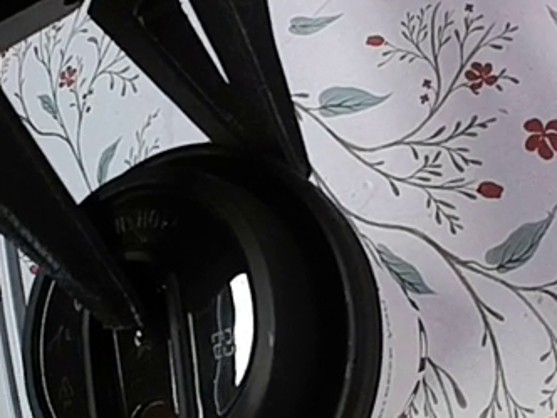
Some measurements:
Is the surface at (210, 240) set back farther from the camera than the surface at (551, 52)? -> No.
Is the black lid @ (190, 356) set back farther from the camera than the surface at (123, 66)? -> No.
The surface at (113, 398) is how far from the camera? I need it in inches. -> 4.3 inches.
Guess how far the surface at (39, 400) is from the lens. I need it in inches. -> 4.5 inches.
